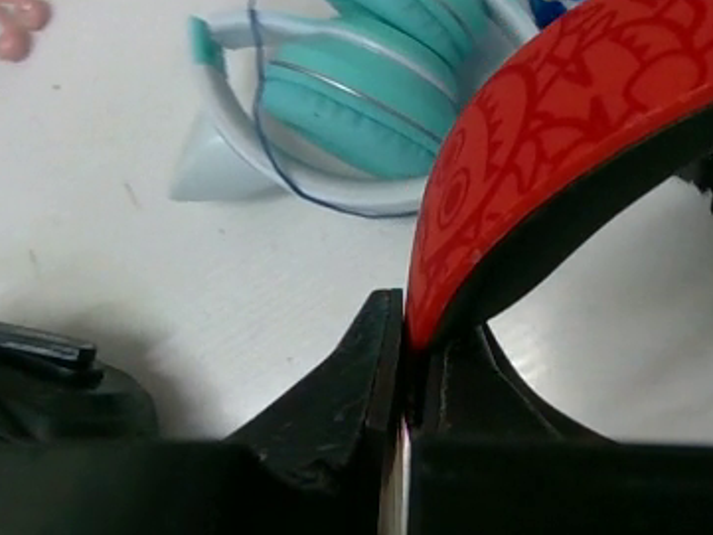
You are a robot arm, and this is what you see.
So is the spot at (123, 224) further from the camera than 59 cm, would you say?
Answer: No.
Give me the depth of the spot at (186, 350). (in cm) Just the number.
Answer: 39.8
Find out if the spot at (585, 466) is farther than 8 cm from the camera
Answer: No.
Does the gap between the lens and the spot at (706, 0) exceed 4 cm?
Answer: Yes.
